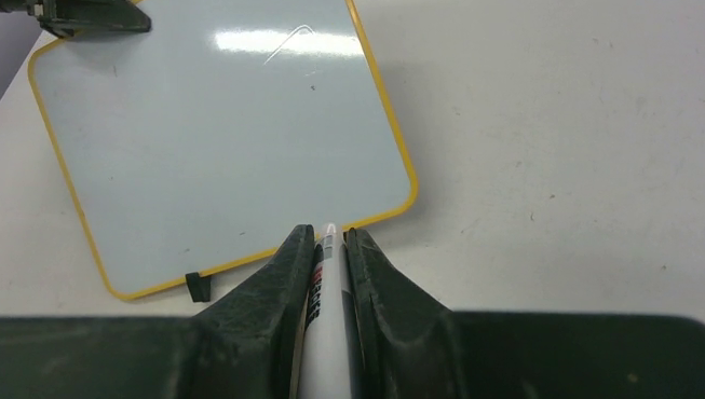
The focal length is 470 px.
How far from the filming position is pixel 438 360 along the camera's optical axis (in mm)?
38

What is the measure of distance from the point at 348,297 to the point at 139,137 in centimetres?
41.9

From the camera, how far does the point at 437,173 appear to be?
0.487 meters

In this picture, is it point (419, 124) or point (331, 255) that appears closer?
point (331, 255)

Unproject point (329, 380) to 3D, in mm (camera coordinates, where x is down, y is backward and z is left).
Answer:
(30, -80, 4)

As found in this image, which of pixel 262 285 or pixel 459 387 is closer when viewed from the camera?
pixel 459 387

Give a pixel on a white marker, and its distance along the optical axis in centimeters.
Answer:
(324,351), 8.7 centimeters

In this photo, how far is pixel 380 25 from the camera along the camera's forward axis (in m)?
0.589

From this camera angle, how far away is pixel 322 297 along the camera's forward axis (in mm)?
106

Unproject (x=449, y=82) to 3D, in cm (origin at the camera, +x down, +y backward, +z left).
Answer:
(-13.3, -53.0, -11.0)

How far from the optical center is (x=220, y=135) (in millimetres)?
451

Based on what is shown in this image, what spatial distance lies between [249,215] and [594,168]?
33.5 centimetres

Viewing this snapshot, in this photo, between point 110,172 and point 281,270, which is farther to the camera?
point 110,172

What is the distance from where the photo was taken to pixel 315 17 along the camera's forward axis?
0.432 metres

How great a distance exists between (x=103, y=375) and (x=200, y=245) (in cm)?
45.7

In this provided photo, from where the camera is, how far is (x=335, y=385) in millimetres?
79

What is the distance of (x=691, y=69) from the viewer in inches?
18.60

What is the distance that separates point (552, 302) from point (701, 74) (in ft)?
0.927
